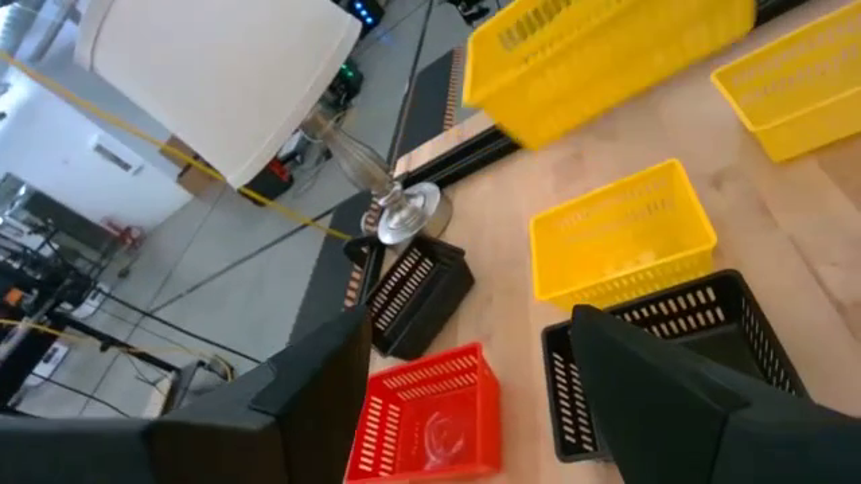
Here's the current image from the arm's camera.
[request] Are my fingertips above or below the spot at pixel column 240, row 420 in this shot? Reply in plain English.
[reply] In the shot, the fingertips are above the spot at pixel column 240, row 420.
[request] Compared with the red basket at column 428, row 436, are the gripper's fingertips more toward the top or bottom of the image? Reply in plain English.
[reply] The gripper's fingertips are closer to the top edge than the red basket at column 428, row 436.
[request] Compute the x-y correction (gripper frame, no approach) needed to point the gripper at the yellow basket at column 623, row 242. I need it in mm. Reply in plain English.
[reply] The sideways and vertical offset from the gripper's axis to the yellow basket at column 623, row 242 is 182 mm to the right and 92 mm down.
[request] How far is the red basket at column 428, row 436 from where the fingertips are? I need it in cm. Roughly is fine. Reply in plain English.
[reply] The Euclidean distance from the gripper fingertips to the red basket at column 428, row 436 is 38 cm.
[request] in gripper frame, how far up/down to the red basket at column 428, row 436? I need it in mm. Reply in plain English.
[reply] The TCP, moving up or down in the gripper frame to center on the red basket at column 428, row 436, needs to go 284 mm down.
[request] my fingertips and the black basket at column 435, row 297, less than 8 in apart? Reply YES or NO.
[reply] NO.
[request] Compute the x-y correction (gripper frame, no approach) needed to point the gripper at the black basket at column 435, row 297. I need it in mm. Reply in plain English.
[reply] Aligning the claw with the black basket at column 435, row 297 in the gripper's own frame takes 10 mm to the left and 177 mm down.
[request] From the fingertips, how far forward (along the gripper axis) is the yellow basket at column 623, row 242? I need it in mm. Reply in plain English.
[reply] The forward distance from the fingertips along the gripper's pointing direction to the yellow basket at column 623, row 242 is 322 mm.
